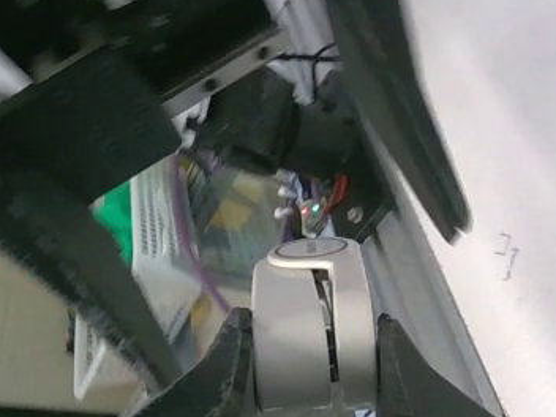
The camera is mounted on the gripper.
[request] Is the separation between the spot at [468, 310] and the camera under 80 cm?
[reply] yes
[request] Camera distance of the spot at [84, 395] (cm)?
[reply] 80.8
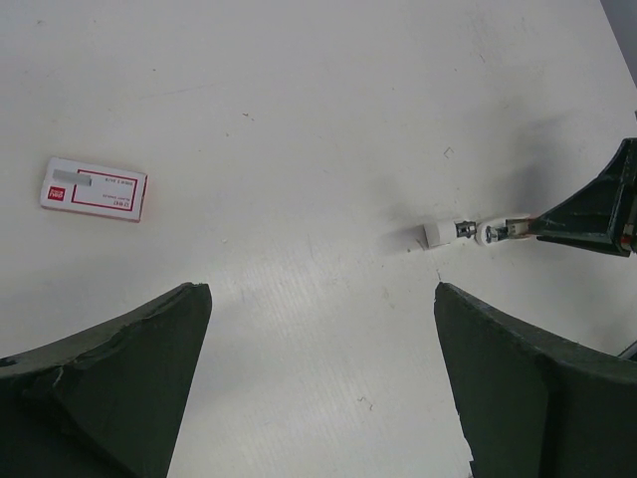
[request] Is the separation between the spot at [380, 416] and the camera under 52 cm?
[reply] yes
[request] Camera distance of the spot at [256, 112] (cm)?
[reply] 36.7
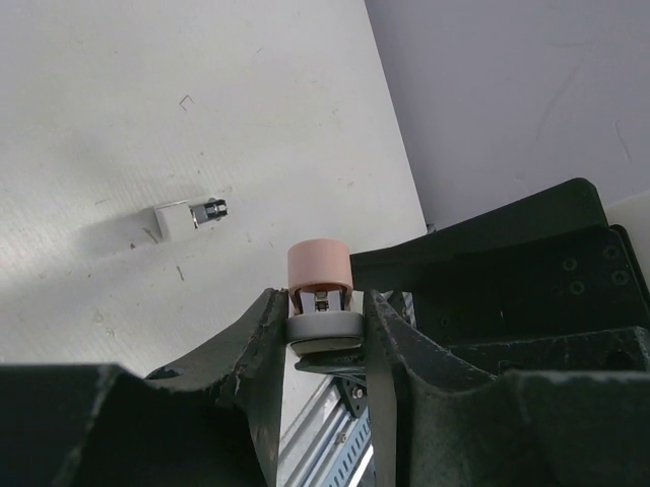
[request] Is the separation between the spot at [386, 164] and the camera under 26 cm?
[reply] no
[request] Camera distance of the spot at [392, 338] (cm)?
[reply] 9.5
